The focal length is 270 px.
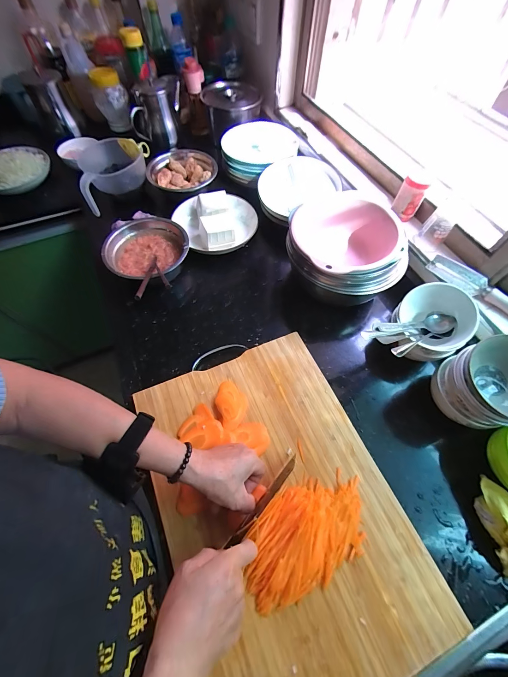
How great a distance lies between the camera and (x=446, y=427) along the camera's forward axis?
1.678 ft

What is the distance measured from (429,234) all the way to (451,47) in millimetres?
795

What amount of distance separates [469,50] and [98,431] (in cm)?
135.1

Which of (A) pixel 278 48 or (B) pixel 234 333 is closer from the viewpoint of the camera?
(B) pixel 234 333

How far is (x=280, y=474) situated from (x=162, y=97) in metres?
0.955

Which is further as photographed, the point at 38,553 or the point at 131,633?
the point at 131,633

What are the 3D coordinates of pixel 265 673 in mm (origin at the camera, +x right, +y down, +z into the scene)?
(13, 372, 306)

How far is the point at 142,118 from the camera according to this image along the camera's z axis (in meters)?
0.737

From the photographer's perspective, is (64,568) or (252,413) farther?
(252,413)

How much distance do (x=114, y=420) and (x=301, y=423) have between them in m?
0.271

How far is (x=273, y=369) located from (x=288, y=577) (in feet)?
0.897

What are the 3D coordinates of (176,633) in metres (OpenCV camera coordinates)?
(-0.065, 0.247, 0.231)

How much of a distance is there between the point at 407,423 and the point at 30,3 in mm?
1372

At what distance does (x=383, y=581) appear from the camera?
343mm

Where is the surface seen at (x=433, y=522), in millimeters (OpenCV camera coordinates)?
(256, 262, 387)

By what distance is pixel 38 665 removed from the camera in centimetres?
15.8

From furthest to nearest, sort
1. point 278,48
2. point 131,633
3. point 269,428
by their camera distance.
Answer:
point 278,48, point 269,428, point 131,633

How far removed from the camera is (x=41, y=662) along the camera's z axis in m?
0.159

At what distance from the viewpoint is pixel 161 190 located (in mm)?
668

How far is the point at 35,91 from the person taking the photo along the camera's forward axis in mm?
727

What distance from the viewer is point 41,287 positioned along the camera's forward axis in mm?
863

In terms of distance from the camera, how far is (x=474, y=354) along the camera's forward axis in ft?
1.271

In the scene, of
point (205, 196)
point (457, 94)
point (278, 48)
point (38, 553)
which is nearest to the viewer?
point (38, 553)
